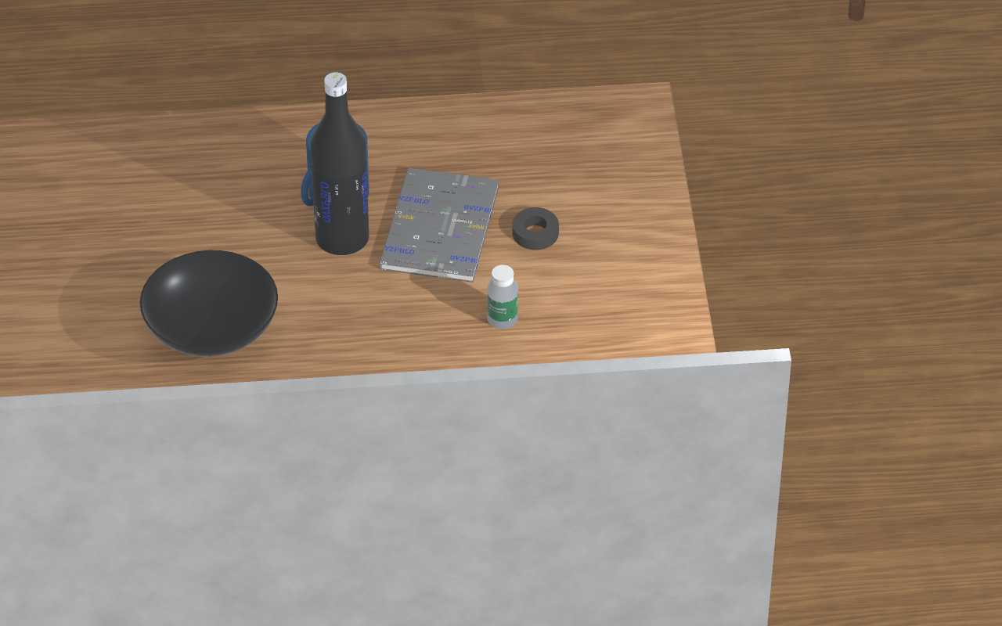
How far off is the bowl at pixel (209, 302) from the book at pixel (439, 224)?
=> About 0.35 m apart.
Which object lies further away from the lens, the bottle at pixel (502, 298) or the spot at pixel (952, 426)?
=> The spot at pixel (952, 426) lies farther out.
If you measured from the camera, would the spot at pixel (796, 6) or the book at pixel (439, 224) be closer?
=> The book at pixel (439, 224) is nearer.
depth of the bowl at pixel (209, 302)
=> It's 4.93 m away.
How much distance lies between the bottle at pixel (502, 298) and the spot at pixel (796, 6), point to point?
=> Around 1.68 m, point to point.
